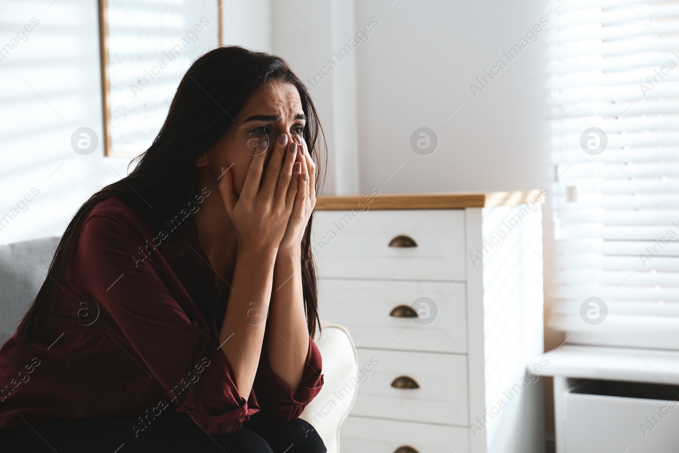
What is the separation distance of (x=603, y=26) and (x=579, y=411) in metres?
1.22

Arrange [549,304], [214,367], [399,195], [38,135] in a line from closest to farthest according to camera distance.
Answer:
[214,367], [38,135], [399,195], [549,304]

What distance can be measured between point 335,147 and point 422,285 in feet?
2.39

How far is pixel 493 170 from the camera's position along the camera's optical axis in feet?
6.47

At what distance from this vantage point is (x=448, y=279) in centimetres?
145

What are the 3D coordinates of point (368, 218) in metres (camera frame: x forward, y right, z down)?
(1.54, 0.08, -0.02)

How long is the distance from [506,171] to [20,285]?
1.53 meters

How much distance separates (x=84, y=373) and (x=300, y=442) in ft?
1.13

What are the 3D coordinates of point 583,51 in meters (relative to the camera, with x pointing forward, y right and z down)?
(1.83, 0.81, -0.58)

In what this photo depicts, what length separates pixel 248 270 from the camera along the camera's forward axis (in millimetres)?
852

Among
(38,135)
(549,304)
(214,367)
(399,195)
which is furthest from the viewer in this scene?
(549,304)

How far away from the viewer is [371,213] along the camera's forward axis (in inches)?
60.6

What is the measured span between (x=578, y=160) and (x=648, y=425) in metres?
0.84

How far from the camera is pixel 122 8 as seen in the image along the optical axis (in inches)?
58.7

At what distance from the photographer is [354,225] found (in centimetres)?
156

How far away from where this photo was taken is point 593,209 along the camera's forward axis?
1850 mm

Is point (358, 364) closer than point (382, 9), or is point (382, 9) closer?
point (358, 364)

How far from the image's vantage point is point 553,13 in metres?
1.87

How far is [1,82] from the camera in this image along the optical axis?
117 centimetres

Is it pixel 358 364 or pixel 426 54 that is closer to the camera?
pixel 358 364

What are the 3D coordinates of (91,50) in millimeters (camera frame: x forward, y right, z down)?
(1404, -628, -444)

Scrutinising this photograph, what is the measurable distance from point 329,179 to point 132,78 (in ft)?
2.51
